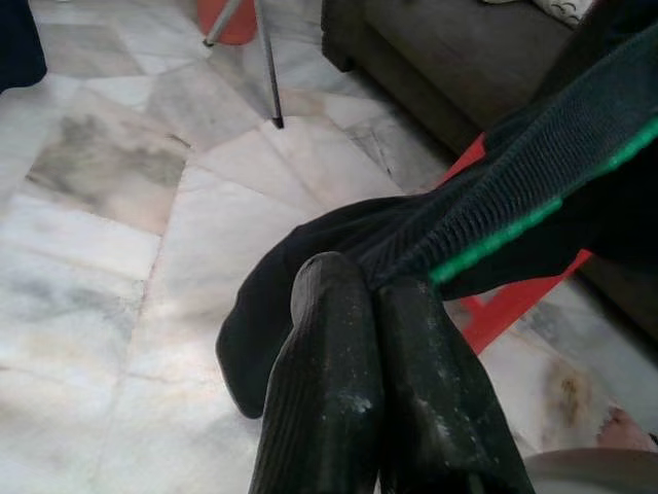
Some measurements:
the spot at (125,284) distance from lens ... 77.7 cm
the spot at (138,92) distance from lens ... 105.3 cm
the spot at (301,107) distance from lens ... 120.5 cm
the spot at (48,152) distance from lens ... 89.0 cm
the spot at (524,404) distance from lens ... 86.8 cm
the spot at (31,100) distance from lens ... 95.2 cm
